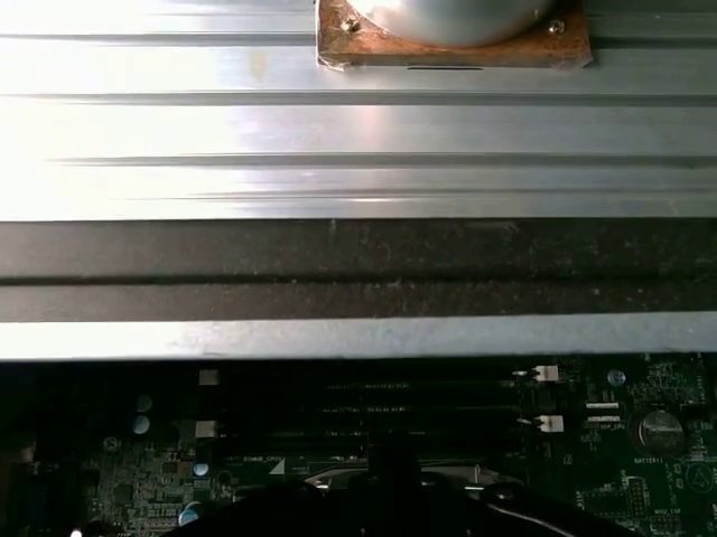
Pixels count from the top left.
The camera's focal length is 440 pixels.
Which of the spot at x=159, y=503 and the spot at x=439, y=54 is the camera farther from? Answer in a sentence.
In terms of distance to the camera, between the spot at x=159, y=503 and the spot at x=439, y=54 the larger belongs to the spot at x=439, y=54.
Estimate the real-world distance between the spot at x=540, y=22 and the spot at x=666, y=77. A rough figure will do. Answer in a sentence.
In the real scene, the spot at x=540, y=22 and the spot at x=666, y=77 are separated by 8 centimeters, point to point.
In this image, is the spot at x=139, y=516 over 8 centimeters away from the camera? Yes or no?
Yes.
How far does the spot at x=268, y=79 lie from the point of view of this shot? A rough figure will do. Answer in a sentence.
The spot at x=268, y=79 appears at a camera distance of 25 centimeters.
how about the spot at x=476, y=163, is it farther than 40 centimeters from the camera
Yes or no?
No.
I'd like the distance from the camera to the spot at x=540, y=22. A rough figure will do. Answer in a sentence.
The spot at x=540, y=22 lies at roughly 26 centimeters from the camera.
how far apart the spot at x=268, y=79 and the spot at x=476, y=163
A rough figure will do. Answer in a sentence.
Taking depth into account, the spot at x=268, y=79 and the spot at x=476, y=163 are 13 centimeters apart.
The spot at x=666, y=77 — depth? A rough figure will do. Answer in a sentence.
The distance from the camera to the spot at x=666, y=77 comes out to 26 centimeters.
